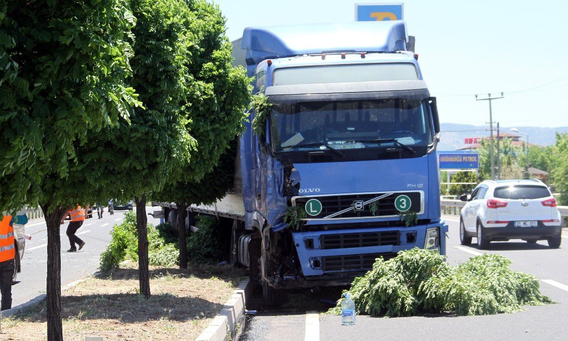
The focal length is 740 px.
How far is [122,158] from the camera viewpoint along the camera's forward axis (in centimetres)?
679

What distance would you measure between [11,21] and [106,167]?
3014mm

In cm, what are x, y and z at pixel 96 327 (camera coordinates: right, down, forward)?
(-193, 161, 756)

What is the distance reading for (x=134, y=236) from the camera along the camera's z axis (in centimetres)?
1587

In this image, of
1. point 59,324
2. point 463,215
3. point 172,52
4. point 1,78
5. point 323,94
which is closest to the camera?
point 1,78

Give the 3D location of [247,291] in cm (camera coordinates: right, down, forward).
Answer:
(-55, 182, 1109)

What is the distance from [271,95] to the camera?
9.98 m

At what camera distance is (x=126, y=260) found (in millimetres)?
15797

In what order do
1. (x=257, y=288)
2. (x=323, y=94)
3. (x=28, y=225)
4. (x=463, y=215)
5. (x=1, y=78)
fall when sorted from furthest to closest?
(x=28, y=225)
(x=463, y=215)
(x=257, y=288)
(x=323, y=94)
(x=1, y=78)

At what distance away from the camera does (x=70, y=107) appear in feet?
12.9

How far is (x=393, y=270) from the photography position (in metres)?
9.23

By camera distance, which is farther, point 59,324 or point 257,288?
point 257,288

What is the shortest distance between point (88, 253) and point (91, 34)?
56.2 feet

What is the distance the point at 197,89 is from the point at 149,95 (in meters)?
2.14

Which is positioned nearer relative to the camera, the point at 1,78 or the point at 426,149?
the point at 1,78

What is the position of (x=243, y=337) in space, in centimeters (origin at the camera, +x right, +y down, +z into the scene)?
(-45, 186, 819)

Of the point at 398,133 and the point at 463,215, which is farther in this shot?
the point at 463,215

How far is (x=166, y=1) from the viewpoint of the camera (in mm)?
8445

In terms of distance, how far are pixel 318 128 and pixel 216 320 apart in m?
3.16

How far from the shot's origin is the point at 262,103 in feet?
32.8

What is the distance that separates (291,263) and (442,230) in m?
2.15

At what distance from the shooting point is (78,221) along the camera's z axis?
20.3 m

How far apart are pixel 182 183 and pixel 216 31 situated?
3.34m
